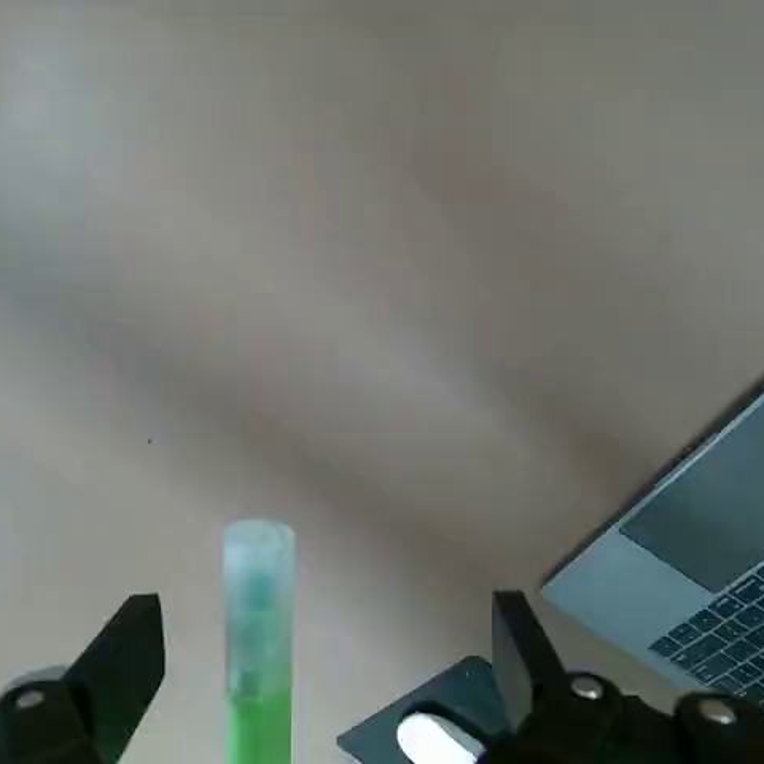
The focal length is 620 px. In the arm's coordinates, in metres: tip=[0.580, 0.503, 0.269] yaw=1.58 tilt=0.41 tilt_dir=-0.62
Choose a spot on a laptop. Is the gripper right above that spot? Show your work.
Laptop: pixel (731, 576)
Where the gripper would land: (458, 295)
Offset right in the image: about 0.197 m
Offset up in the image: about -0.186 m
Image right, in the arm's axes = (cos(yaw), sin(yaw)) = (cos(1.58), sin(1.58)) = (-0.009, 1.000)
Image up, in the arm's axes = (-sin(yaw), cos(yaw)) = (-1.000, -0.009)
Move = offset right * image right + offset up * image up = 0.197 * (-0.009, 1.000) + (-0.186) * (-1.000, -0.009) = (0.184, 0.199) m
Goal = tip + move = (0.580, 0.503) + (0.184, 0.199) = (0.764, 0.702) m
Length of the move = sqrt(0.184^2 + 0.199^2) = 0.271 m
Lined up (within 0.02 m)? 0.271 >= 0.02, so no
